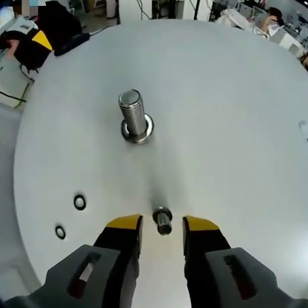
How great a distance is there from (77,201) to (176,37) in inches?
14.59

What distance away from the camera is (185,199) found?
0.461 ft

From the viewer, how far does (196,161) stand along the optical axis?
15.2 centimetres

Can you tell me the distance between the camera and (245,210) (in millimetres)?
133

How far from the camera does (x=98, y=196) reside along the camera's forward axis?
0.143 meters

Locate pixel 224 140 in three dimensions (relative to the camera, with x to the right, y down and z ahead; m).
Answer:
(0.089, -0.018, 0.160)

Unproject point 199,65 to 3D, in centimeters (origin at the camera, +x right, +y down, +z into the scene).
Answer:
(7.9, -15.7, 20.2)

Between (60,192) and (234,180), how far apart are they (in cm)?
21.6

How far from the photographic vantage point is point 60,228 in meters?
0.130

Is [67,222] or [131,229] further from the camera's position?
[67,222]

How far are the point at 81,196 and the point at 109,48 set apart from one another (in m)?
0.294

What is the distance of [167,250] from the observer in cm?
12.4

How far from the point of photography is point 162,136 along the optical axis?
162 mm

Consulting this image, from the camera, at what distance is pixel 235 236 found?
124 millimetres

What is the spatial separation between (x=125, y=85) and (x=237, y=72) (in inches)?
8.34

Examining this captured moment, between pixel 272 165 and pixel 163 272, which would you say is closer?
pixel 163 272

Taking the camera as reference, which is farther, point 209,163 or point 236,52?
point 236,52
